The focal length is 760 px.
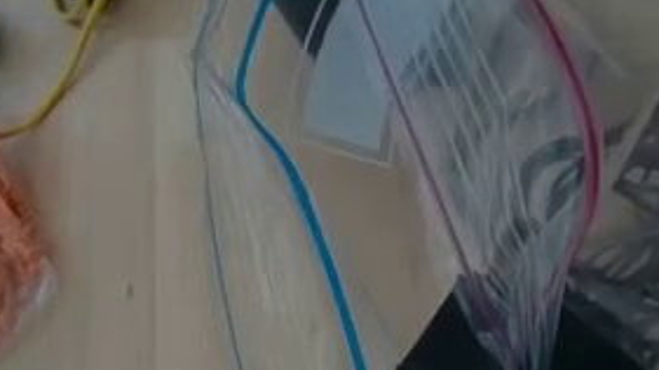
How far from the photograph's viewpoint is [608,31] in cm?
22.6

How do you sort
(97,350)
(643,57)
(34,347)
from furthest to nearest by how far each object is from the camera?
(34,347) > (97,350) > (643,57)

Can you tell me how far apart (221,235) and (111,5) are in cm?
17.2

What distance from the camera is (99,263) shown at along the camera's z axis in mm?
356

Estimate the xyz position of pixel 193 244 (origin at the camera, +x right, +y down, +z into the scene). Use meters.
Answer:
(-0.054, 0.025, 0.323)

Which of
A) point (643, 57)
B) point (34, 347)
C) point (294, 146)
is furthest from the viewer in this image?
point (34, 347)

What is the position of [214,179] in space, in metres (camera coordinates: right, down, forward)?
(-0.047, -0.002, 0.328)

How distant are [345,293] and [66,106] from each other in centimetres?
21.9

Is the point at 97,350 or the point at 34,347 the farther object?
the point at 34,347

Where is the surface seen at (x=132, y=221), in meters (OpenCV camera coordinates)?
(-0.085, 0.016, 0.352)

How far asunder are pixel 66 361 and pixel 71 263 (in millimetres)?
46

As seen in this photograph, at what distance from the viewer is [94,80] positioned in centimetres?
40.7

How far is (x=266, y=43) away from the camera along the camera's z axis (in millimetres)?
333

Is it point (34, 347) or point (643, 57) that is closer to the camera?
point (643, 57)

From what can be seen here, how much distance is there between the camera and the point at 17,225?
1.262 feet

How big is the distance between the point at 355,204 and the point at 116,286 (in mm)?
126

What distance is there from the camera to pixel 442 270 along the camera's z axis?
0.246 m

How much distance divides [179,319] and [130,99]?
123mm

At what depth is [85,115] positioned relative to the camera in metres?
0.402

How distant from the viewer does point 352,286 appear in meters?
0.267

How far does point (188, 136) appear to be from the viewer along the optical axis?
34.7 cm

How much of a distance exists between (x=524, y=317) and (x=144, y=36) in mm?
338

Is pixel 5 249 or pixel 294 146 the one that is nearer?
pixel 294 146
